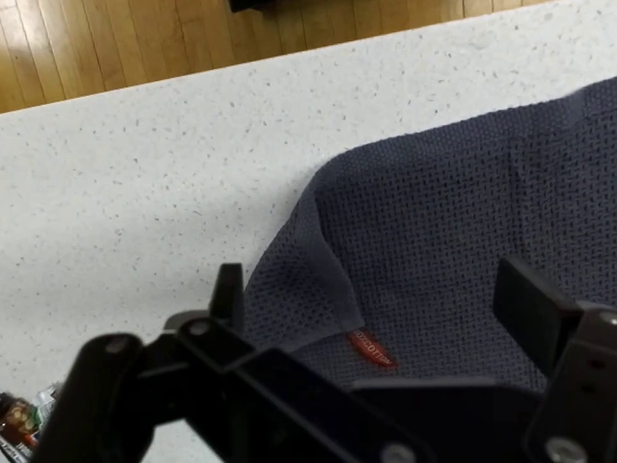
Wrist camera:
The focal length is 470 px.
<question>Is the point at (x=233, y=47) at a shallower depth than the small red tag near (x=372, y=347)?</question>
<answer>No.</answer>
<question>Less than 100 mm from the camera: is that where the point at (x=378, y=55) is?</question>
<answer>No.</answer>
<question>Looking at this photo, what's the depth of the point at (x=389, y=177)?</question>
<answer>29.7 cm.</answer>
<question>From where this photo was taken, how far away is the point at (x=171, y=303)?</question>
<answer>34.5 cm.</answer>
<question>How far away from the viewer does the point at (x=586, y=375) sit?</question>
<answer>9.0 cm.</answer>
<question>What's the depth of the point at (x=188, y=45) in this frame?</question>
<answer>113.5 cm.</answer>
